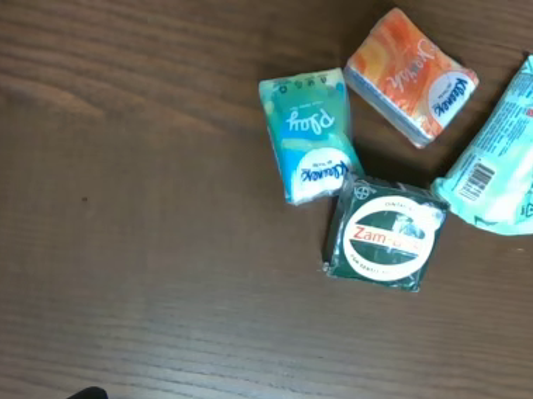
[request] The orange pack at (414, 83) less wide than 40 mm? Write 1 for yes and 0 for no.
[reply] 0
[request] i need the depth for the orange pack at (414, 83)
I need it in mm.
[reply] Depth: 283 mm.
